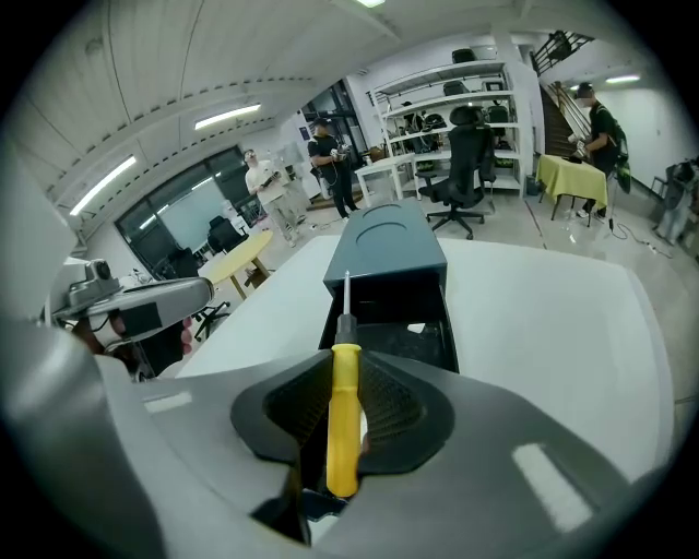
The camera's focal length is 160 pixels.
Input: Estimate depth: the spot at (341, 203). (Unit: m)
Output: 2.50 m
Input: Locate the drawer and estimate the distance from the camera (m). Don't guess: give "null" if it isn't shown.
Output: (400, 322), 0.21 m
